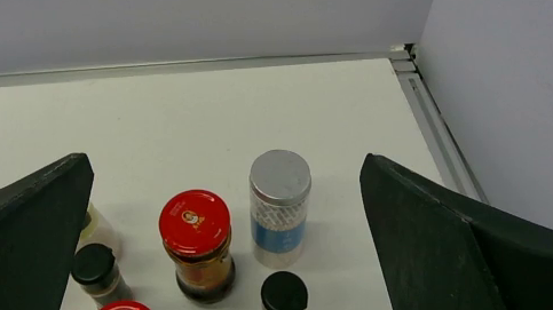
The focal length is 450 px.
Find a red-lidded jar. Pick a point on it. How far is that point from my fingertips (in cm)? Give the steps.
Where the fingertips would meet: at (222, 163), depth ≈ 14.9 cm
Red-lidded jar: at (198, 241), depth ≈ 39.5 cm
Forward = object depth - fingertip depth = 39.5 - 14.9 = 24.6 cm
Right of the fingertips ≈ -2.1 cm
Down from the fingertips ≈ 10.4 cm
Distance = sqrt(forward^2 + right^2 + down^2) = sqrt(24.6^2 + (-2.1)^2 + 10.4^2) = 26.8 cm
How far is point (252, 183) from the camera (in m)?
0.422
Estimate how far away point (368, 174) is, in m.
0.142
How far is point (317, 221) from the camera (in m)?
0.548
